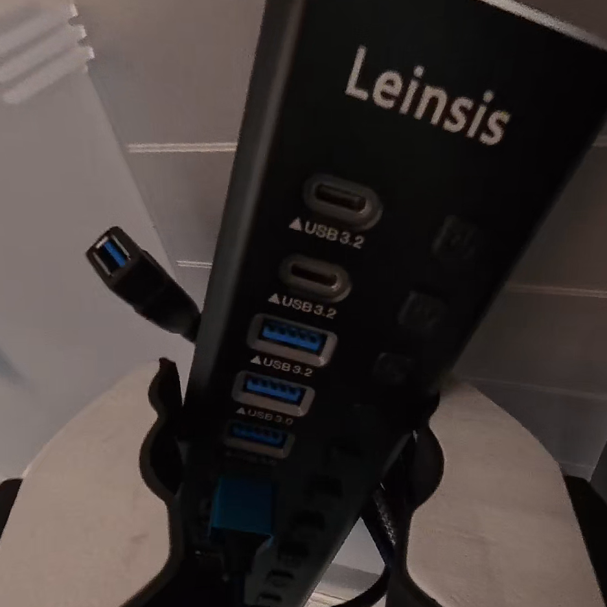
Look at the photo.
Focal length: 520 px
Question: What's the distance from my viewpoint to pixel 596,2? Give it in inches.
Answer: approximately 3.7 in

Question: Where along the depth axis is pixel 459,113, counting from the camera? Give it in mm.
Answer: approximately 77 mm

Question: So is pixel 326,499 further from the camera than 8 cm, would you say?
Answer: yes

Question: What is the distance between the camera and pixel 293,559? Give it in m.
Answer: approximately 0.125 m

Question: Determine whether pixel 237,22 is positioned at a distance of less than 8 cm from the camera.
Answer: no

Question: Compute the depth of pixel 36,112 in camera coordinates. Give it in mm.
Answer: approximately 145 mm

